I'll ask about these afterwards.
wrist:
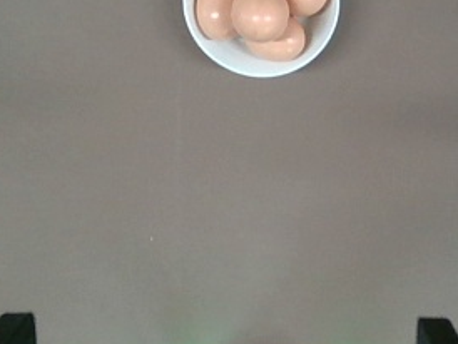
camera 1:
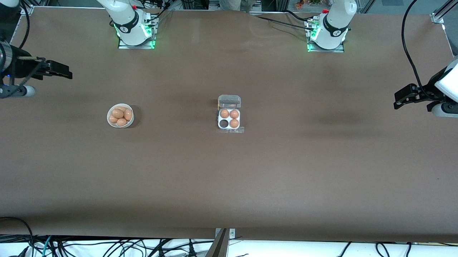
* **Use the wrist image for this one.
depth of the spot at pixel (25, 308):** 72.2 cm.
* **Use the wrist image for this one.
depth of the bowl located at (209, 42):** 50.7 cm.
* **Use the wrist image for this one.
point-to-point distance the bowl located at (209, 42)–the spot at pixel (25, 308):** 38.2 cm.
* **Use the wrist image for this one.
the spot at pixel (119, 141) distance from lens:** 60.8 cm.
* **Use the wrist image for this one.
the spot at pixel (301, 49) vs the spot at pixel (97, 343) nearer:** The spot at pixel (301, 49).
